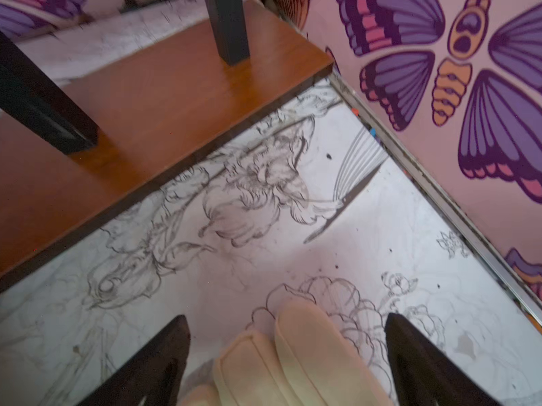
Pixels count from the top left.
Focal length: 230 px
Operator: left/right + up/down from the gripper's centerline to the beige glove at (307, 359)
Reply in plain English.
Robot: Move 1.0 centimetres to the right and 4.3 centimetres down.
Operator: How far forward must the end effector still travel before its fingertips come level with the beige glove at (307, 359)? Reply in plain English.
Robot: 1.4 centimetres along the approach axis.
